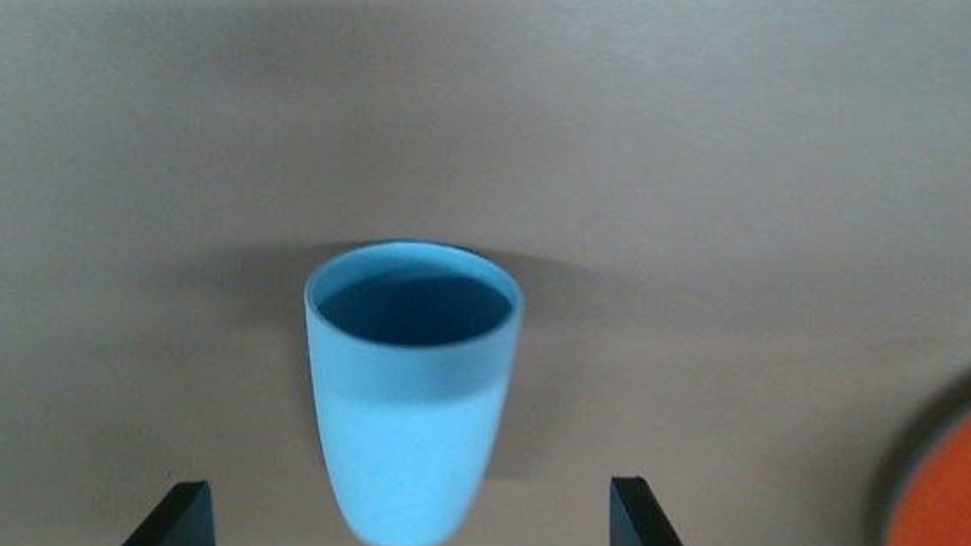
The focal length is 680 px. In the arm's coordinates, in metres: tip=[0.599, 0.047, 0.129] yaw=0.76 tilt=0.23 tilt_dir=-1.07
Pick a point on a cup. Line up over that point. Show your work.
Cup: at (412, 321)
Going straight down, the gripper lands at: (433, 362)
Offset right in the image ≈ -0.013 m
Offset up in the image ≈ -0.011 m (as if seen from straight overhead; perspective puts the point's pixel above the landing spot)
Image right, in the arm's axes = (cos(yaw), sin(yaw)) = (cos(0.76), sin(0.76)) = (0.725, 0.689)
Image up, in the arm's axes = (-sin(yaw), cos(yaw)) = (-0.689, 0.725)
Move = offset right × image right + offset up × image up = -0.013 × (0.725, 0.689) + (-0.011) × (-0.689, 0.725) = (-0.002, -0.017) m
New position = tip + move = (0.599, 0.047) + (-0.002, -0.017) = (0.597, 0.030) m
Distance to move = √((-0.002)² + (-0.017)²) = 0.017 m
Already lined up (within 0.02 m)? 0.017 < 0.02, so yes
